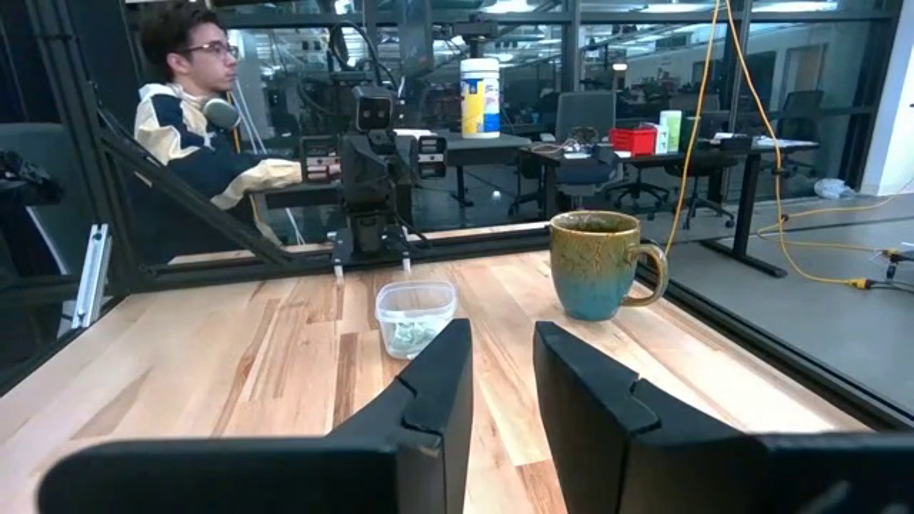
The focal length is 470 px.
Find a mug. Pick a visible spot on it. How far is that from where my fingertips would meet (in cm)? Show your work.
Where the fingertips would meet: at (509, 338), depth ≈ 10.9 cm
Mug: at (594, 250), depth ≈ 49.3 cm
Forward = object depth − fingertip depth = 49.3 − 10.9 = 38.4 cm
Right of the fingertips ≈ 12.8 cm
Down from the fingertips ≈ -2.8 cm
Total distance = √(forward² + right² + down²) = √(38.4² + 12.8² + (-2.8)²) = 40.6 cm
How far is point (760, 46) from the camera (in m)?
3.838
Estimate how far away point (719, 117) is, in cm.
323.2
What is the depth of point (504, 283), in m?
0.667
